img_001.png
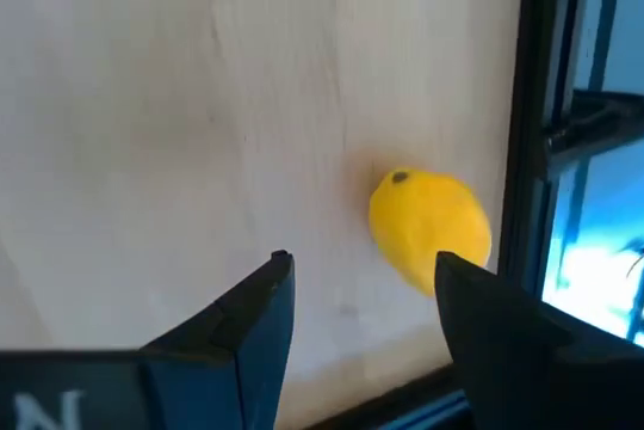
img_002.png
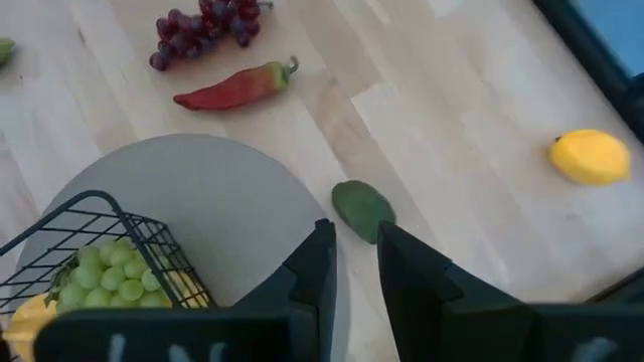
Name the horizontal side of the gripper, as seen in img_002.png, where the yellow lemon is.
right
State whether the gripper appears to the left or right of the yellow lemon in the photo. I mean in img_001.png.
left
